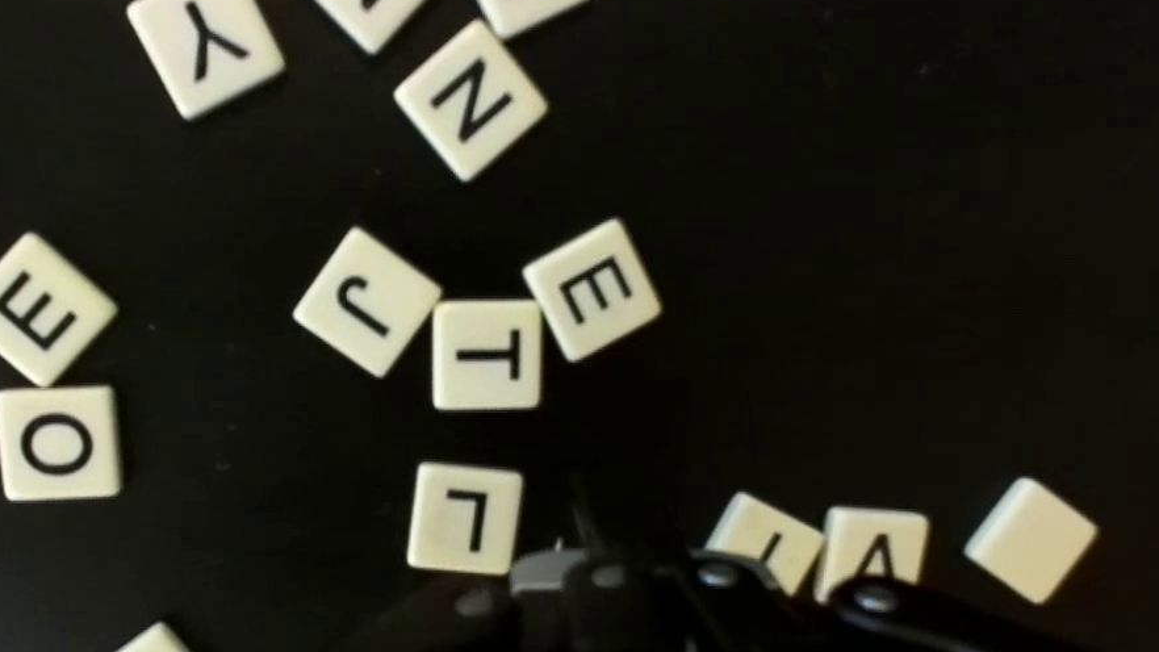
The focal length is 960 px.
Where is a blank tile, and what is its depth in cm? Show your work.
Pixel: (1032, 539)
Edges: (1002, 581), (1062, 499)
Size in the image = √((1062 - 1002)² + (581 - 499)²) = 102 px
Real size ≈ 1.9 cm
Depth = focal length × real size / size in the image = 960 × 1.9 / 102 = 17.9 cm
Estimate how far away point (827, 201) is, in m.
0.169
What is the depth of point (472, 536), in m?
0.174
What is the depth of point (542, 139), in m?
0.162
